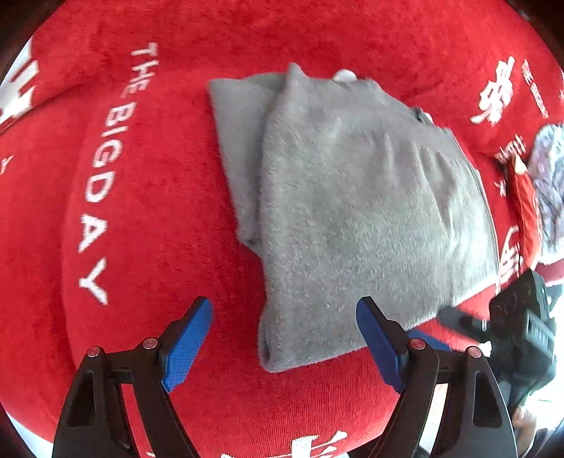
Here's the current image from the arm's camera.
<question>Which of the point at (432, 240) and the red cover @ (169, 218) is the camera farther from?
[a] the point at (432, 240) [b] the red cover @ (169, 218)</question>
<answer>a</answer>
<question>Checking: how far is the point at (311, 126) from my camera right now?
[a] 31.2 cm [b] 57.1 cm [c] 17.0 cm [d] 104.7 cm</question>
<answer>c</answer>
<question>If you measured from the camera, would the point at (132, 110) or the point at (446, 237) be closer?
[a] the point at (132, 110) [b] the point at (446, 237)</question>
<answer>a</answer>
<question>If I'm looking through this camera, how far away is the point at (434, 264)?
[a] 9.8 cm [b] 17.2 cm</question>
<answer>b</answer>
<question>How long would a straight line from the point at (446, 237) to the red cover @ (169, 218) be?
[a] 63.2 cm [b] 25.5 cm [c] 99.5 cm [d] 40.2 cm</question>
<answer>b</answer>
<question>I want the one farther from the camera, the point at (182, 411) or the point at (452, 137).
[a] the point at (452, 137) [b] the point at (182, 411)</question>
<answer>a</answer>
<question>What's the length of the vector from the point at (434, 264) to the point at (311, 126)?
[a] 17.2 cm [b] 8.1 cm [c] 3.8 cm</question>
<answer>a</answer>
